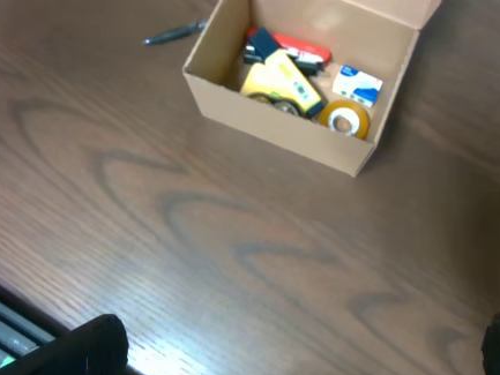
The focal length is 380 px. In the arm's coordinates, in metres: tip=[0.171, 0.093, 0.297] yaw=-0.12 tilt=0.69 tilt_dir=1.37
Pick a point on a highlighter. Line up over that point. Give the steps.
Highlighter: pixel (277, 62)
Going straight down, the gripper lands at: (281, 313)
Offset right in the image ≈ -0.010 m
Offset up in the image ≈ 0.270 m
Image right, in the arm's axes = (cos(yaw), sin(yaw)) = (cos(-0.12), sin(-0.12)) = (0.993, -0.120)
Image up, in the arm's axes = (-sin(yaw), cos(yaw)) = (0.120, 0.993)
Move = offset right · image right + offset up · image up = -0.010 · (0.993, -0.120) + 0.270 · (0.120, 0.993) = (0.022, 0.269) m
Target = tip + move = (0.171, 0.093) + (0.022, 0.269) = (0.193, 0.362) m
Distance to move = √(0.022² + 0.269²) = 0.270 m
Lined up already (within 0.02 m)? 0.270 ≥ 0.02, so no
